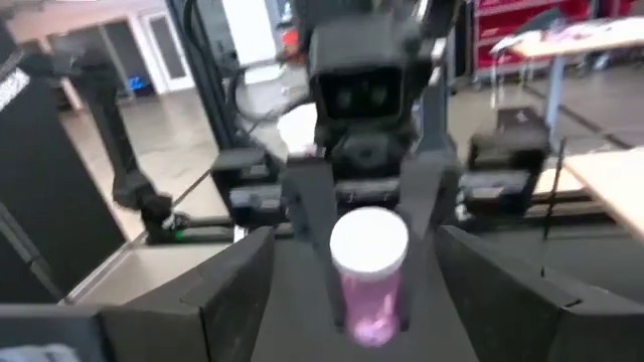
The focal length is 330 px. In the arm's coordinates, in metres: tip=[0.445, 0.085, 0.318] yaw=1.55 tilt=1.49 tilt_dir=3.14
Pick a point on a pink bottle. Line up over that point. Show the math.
Pink bottle: at (366, 277)
Spot straight below the gripper: (359, 263)
Gap right in the picture ≈ 0.002 m
Gap up in the picture ≈ -0.005 m
Picture right, in the arm's axes = (cos(yaw), sin(yaw)) = (cos(1.55), sin(1.55)) = (0.021, 1.000)
Picture up, in the arm's axes = (-sin(yaw), cos(yaw)) = (-1.000, 0.021)
Move = gap right · picture right + gap up · picture up = 0.002 · (0.021, 1.000) + (-0.005) · (-1.000, 0.021) = (0.005, 0.002) m
Target = tip + move = (0.445, 0.085) + (0.005, 0.002) = (0.450, 0.087) m
Distance to move = √(0.005² + 0.002²) = 0.005 m
Lined up to begin with (within 0.02 m)? 0.005 < 0.02, so yes
